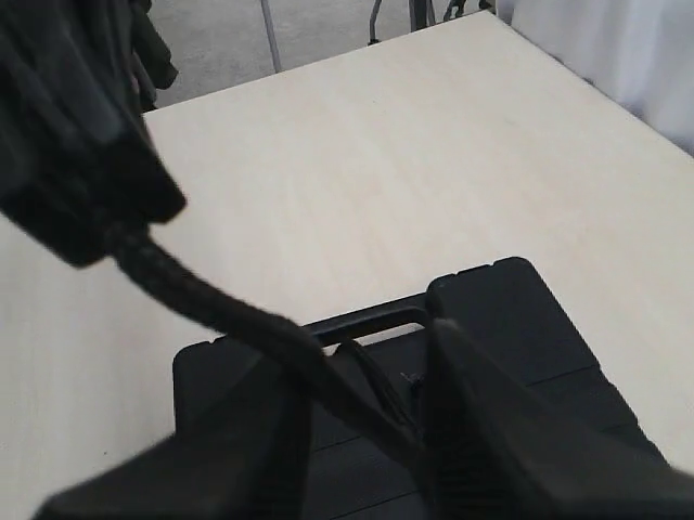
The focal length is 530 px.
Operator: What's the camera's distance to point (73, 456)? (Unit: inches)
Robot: 15.4
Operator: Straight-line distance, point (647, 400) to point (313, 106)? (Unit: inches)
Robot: 18.5
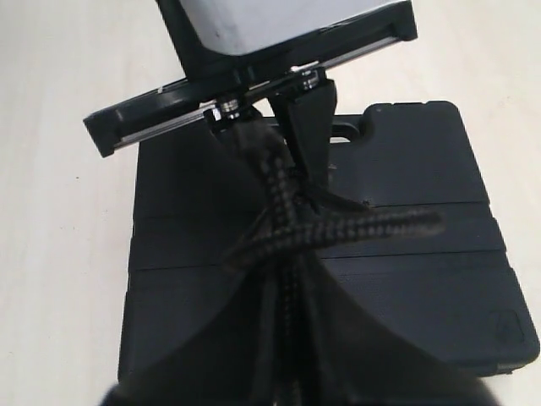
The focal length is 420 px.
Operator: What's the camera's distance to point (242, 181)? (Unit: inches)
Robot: 12.4
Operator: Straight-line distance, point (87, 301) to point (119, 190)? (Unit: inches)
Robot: 3.8
